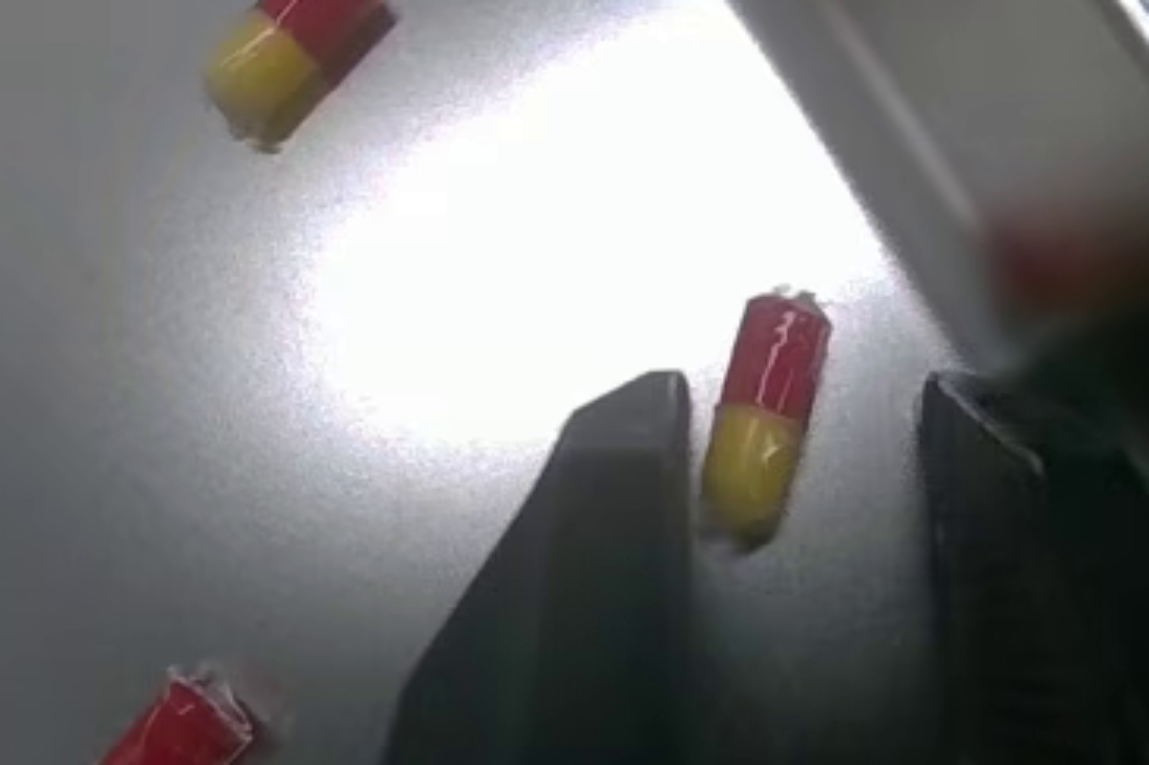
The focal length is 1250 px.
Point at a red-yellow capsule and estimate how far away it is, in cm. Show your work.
Location: (779, 347)
Edge pixels: (734, 532), (792, 294)
Size in pixels = sqrt((792 - 734)**2 + (532 - 294)**2) = 245 px
Physical size ~ 2.0 cm
Depth = focal length * physical size / size in pixels = 1250 * 2.0 / 245 = 10.2 cm
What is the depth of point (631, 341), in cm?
10.8
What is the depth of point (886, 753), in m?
0.099
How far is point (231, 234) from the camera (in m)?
0.111
